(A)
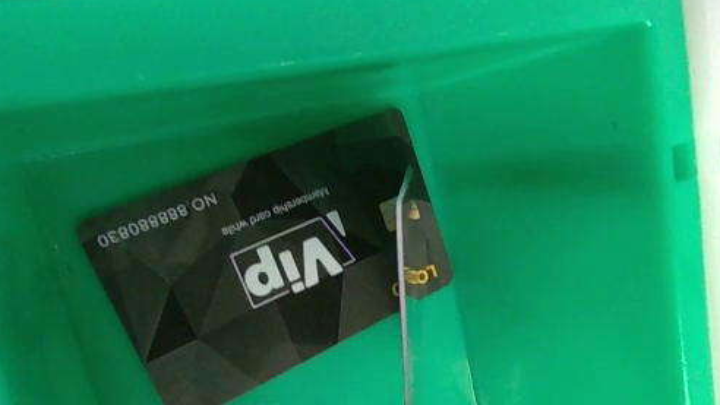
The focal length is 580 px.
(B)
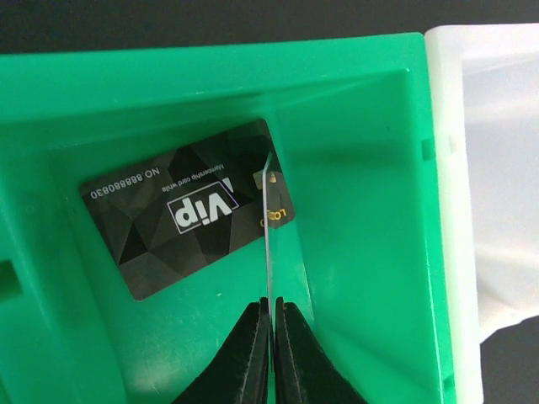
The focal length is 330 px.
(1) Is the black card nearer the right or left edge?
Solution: left
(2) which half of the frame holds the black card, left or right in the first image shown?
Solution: left
